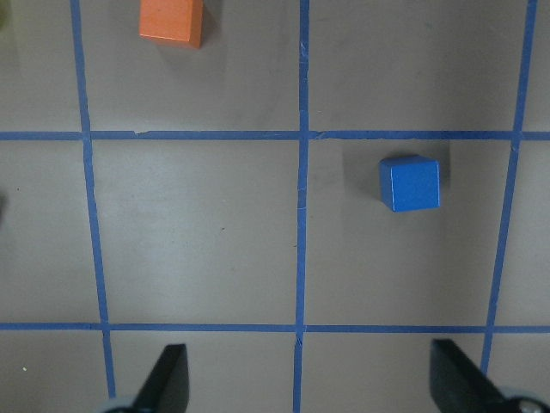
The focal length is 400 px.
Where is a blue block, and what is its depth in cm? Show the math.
Location: (409, 178)
Opposite edges: (381, 185), (438, 181)
Span in pixels = sqrt((438 - 381)^2 + (185 - 181)^2) = 57 px
Physical span: about 6.0 cm
Depth = focal length * physical span / span in pixels = 400 * 6.0 / 57 = 42.1 cm
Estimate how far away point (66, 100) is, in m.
0.45
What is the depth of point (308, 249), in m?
0.48
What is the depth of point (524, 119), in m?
0.44
